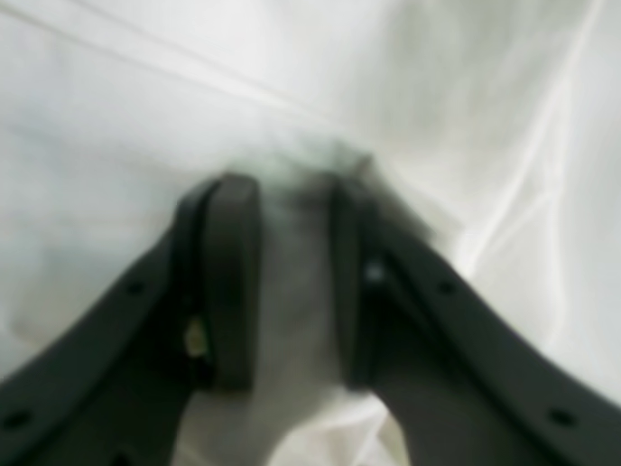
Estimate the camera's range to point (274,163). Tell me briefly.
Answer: Close to 11.1 cm.
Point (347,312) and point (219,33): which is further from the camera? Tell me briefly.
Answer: Point (219,33) is the farther one.
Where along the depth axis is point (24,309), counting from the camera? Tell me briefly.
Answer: Close to 11.7 cm.
